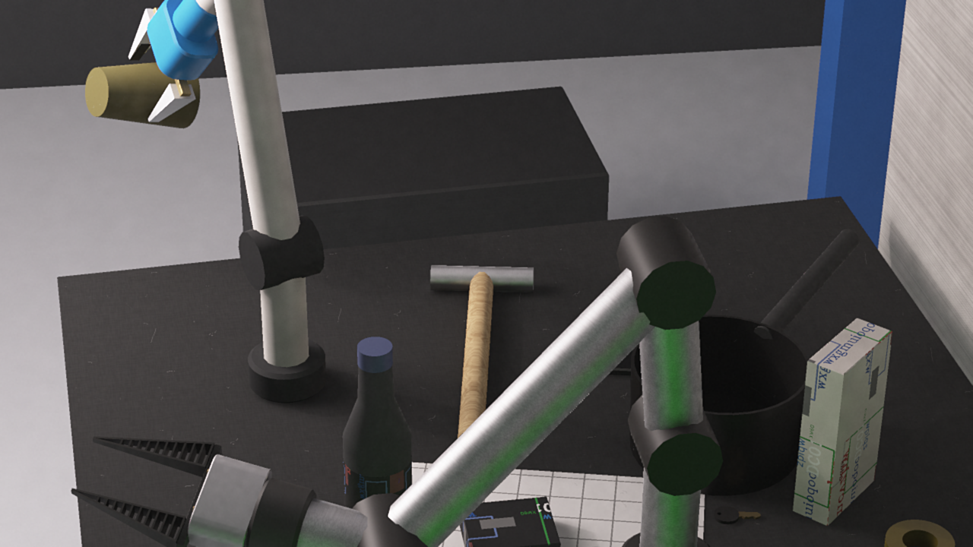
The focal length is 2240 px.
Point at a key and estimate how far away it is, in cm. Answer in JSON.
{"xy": [733, 515], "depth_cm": 207.6}
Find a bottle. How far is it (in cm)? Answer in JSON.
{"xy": [375, 430], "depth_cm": 192.0}
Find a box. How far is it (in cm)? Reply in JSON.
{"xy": [841, 420], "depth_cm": 201.1}
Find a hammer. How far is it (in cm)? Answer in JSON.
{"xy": [478, 324], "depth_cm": 231.1}
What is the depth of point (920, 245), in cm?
252.3
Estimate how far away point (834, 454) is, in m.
2.026
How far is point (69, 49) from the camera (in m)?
4.339
